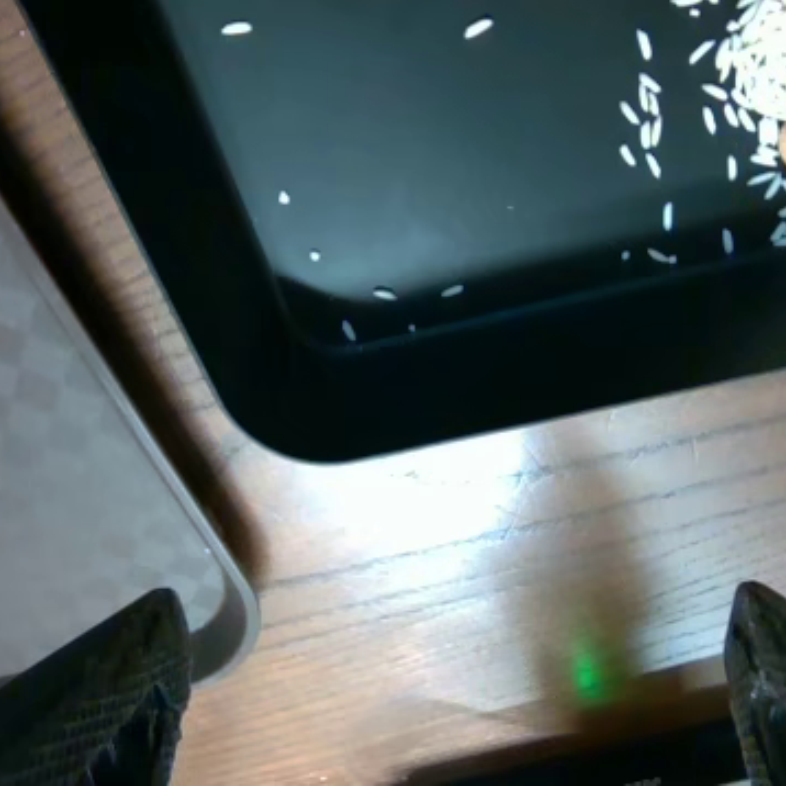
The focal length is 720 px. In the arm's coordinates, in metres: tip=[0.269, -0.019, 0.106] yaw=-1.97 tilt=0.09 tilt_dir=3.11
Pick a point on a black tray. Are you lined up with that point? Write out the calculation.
Black tray: at (418, 128)
Spot straight below the gripper: (432, 303)
Error right in the image ≈ -0.004 m
Error up in the image ≈ 0.047 m
Image right, in the arm's axes = (cos(yaw), sin(yaw)) = (cos(-1.97), sin(-1.97)) = (-0.389, -0.921)
Image up, in the arm's axes = (-sin(yaw), cos(yaw)) = (0.921, -0.389)
Move = error right × image right + error up × image up = -0.004 × (-0.389, -0.921) + 0.047 × (0.921, -0.389) = (0.045, -0.015) m
New position = tip + move = (0.269, -0.019) + (0.045, -0.015) = (0.314, -0.034) m
Distance to move = √(0.045² + (-0.015)²) = 0.047 m
Lined up (within 0.02 m)? 0.047 ≥ 0.02, so no
